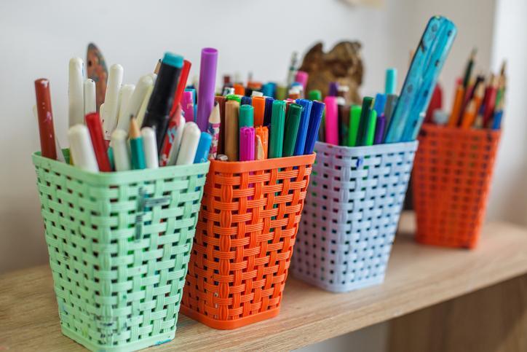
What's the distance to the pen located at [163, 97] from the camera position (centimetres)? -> around 50.9 centimetres
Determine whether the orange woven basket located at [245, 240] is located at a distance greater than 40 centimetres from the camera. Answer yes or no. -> yes
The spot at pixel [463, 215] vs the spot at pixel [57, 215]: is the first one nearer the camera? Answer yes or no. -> no
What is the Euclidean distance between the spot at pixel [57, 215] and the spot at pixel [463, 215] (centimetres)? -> around 39.5 centimetres
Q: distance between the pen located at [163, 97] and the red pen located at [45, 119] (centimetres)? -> around 7.3 centimetres
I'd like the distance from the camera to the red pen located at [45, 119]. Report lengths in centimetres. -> around 52.6 centimetres
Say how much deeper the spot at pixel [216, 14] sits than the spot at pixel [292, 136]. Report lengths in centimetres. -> around 19.6 centimetres
